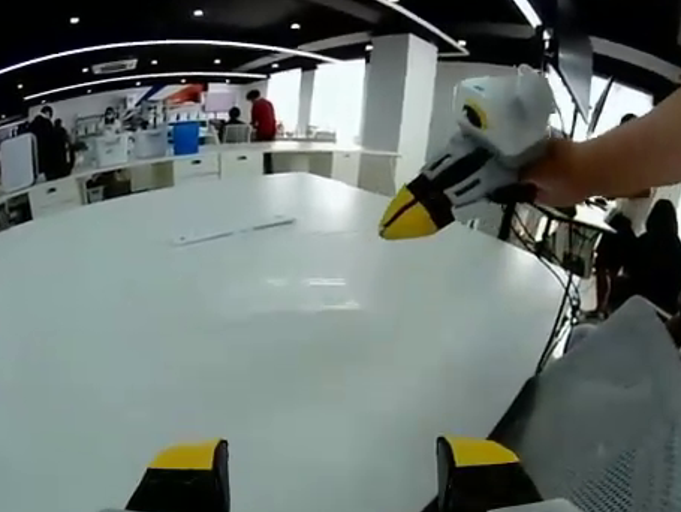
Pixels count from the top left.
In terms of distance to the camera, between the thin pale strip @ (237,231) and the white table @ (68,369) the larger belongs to the thin pale strip.
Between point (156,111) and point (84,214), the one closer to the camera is point (84,214).
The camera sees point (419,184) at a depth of 11.0 inches.
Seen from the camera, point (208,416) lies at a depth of 9.0 inches.
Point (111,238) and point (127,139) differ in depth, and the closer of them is point (111,238).
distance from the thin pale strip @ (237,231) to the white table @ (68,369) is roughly 17.8 inches
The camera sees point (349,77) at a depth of 207.0 inches.
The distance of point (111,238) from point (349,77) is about 227.9 inches.
